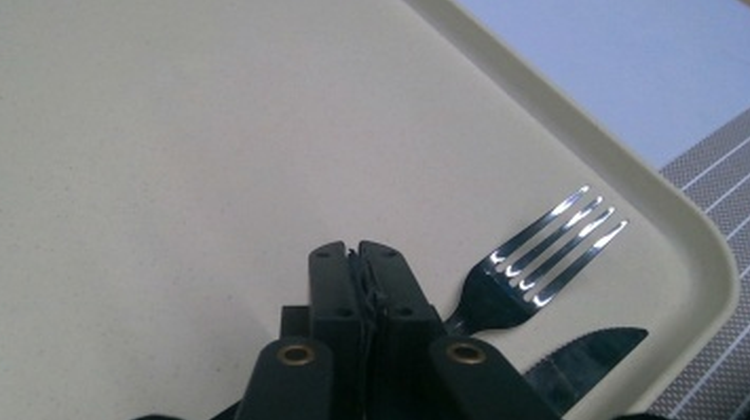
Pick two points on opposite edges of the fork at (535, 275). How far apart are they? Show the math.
Actual span ≈ 2.4 cm
Opposite edges: (508, 241), (553, 297)
Apparent span = √((553 - 508)² + (297 - 241)²) = 72 px
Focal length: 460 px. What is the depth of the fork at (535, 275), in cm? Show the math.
Depth = focal length × actual span / apparent span = 460 × 2.4 / 72 = 15.3 cm
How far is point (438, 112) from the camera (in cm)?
19.4
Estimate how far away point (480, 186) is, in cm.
17.6
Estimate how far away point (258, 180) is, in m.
0.162
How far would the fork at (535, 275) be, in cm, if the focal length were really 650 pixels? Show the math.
Depth = focal length × actual span / apparent span = 650 × 2.4 / 72 = 21.7 cm
